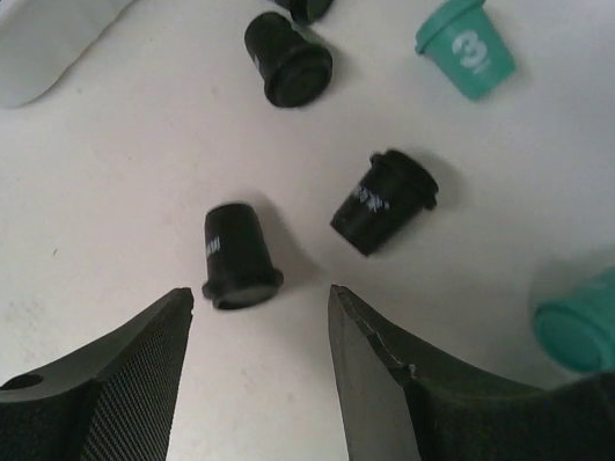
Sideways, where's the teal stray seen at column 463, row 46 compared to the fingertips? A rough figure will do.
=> 10 centimeters to the right.
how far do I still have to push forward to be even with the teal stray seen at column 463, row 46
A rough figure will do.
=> Around 12 centimeters.
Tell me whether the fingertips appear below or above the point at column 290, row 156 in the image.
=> Below.
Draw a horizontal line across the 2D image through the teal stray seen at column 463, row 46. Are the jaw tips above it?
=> No.
